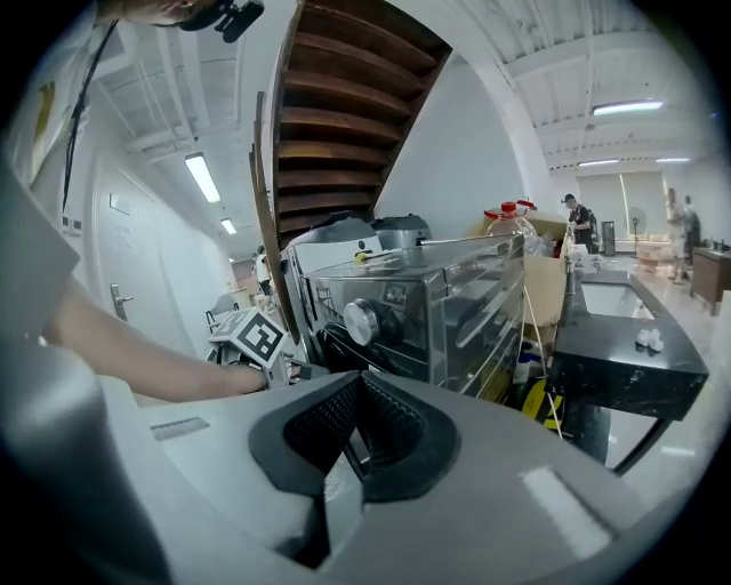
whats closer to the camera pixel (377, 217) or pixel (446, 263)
pixel (446, 263)

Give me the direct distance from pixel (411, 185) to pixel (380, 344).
1715 mm

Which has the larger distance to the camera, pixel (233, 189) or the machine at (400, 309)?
pixel (233, 189)

